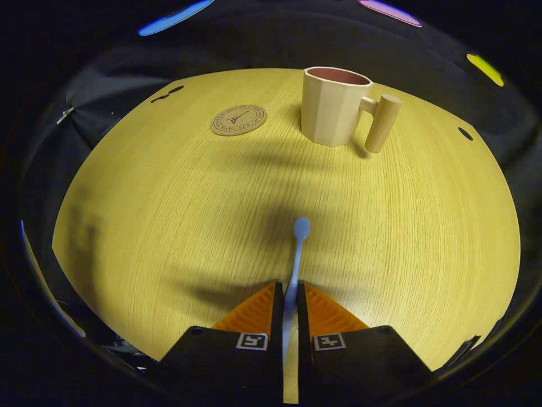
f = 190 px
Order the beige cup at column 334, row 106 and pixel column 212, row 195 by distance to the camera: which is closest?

the beige cup at column 334, row 106

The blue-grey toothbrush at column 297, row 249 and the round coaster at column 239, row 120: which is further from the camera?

the round coaster

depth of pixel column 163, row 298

about 13.7 centimeters

